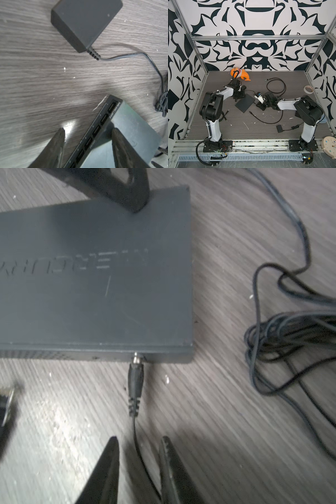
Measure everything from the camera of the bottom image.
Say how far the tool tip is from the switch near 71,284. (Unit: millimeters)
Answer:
Estimated at 94 millimeters.
